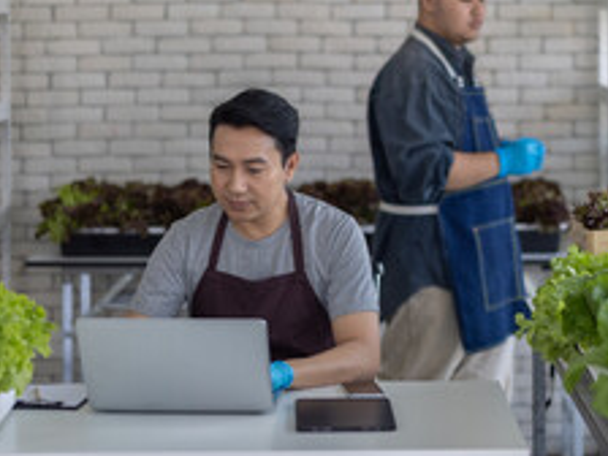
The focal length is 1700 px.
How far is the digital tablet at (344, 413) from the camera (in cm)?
378.1
